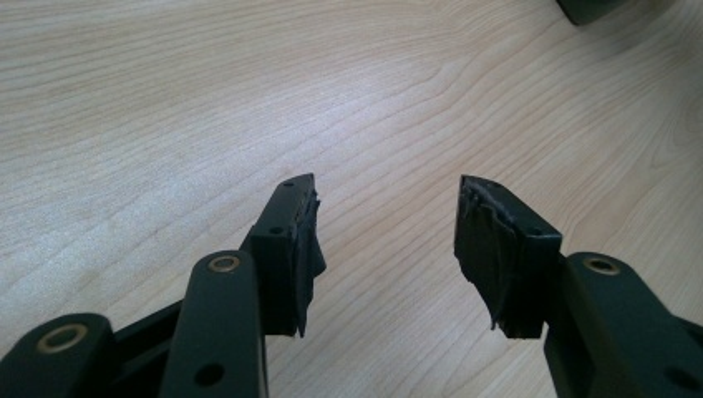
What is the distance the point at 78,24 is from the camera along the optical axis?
0.131 metres

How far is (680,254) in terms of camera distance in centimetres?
25.1

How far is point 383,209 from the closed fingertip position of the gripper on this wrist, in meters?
0.052

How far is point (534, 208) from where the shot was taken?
20.3 cm

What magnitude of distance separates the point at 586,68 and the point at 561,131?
0.224 ft

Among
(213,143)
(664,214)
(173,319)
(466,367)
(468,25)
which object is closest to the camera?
(173,319)

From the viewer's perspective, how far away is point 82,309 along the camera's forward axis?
4.41 inches

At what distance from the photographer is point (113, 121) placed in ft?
0.419

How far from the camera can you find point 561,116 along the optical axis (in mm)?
233

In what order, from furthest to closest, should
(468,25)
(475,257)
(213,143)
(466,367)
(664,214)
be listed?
(664,214) > (468,25) > (466,367) > (213,143) > (475,257)

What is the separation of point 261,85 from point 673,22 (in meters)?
0.402

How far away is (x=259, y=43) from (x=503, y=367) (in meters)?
0.186

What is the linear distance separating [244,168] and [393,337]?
93 millimetres

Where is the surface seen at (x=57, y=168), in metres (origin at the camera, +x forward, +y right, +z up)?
(0.118, -0.097, 0.010)

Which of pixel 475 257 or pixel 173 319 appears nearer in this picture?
pixel 173 319

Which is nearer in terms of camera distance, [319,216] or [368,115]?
[319,216]

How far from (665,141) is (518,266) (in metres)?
0.300

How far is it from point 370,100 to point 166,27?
9.2 cm

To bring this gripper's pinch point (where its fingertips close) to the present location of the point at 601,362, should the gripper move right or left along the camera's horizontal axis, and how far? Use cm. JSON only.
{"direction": "right", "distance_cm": 2.7}

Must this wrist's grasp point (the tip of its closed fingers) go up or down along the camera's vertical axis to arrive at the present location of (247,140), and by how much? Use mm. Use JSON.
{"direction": "up", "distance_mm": 26}

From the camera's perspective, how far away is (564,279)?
6.9 cm

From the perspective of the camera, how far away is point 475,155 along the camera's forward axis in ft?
0.636

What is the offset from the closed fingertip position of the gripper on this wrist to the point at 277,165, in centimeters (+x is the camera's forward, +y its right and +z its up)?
(3.7, -4.0, 1.6)

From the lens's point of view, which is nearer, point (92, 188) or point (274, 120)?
point (92, 188)

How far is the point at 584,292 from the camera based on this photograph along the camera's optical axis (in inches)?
2.41

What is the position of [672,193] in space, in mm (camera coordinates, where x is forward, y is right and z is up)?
(265, 238, 4)

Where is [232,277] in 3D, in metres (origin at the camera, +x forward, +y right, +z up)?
(0.068, -0.023, -0.015)
